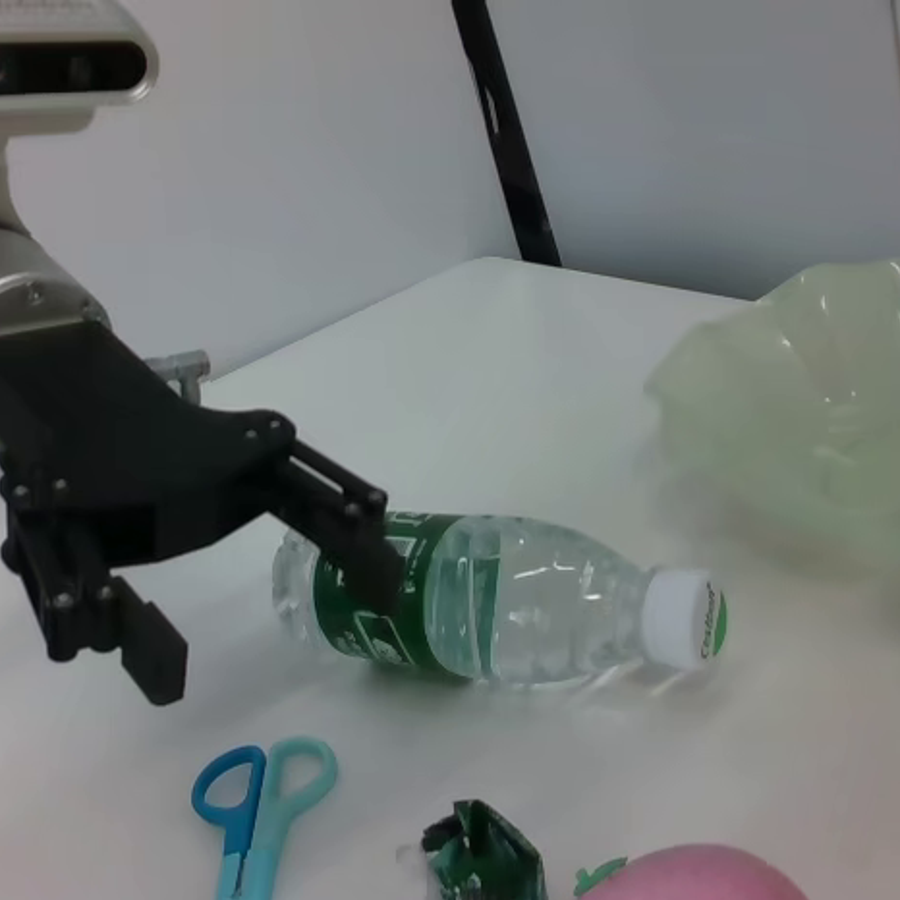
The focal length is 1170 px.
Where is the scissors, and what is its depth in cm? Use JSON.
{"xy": [255, 825], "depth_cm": 39.9}
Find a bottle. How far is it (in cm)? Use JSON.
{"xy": [508, 599], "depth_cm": 40.1}
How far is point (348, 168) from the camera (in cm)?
86.6
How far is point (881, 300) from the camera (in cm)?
52.2
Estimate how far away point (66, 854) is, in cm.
42.7
